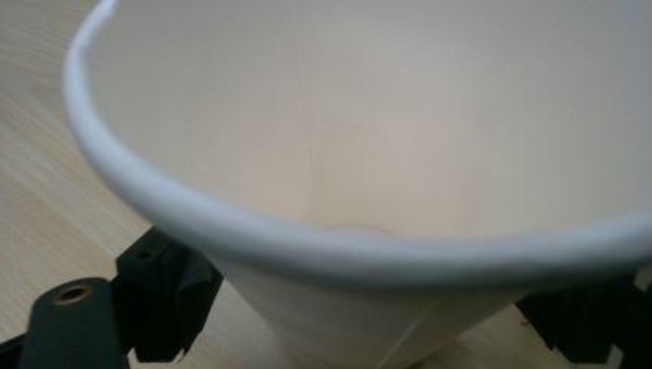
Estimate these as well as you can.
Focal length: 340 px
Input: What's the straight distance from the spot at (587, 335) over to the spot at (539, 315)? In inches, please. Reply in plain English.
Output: Roughly 0.3 in in a straight line.
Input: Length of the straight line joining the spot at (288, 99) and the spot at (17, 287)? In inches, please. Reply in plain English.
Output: 5.9 in
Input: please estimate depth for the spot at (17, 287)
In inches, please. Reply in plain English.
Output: It's 5.6 in away.
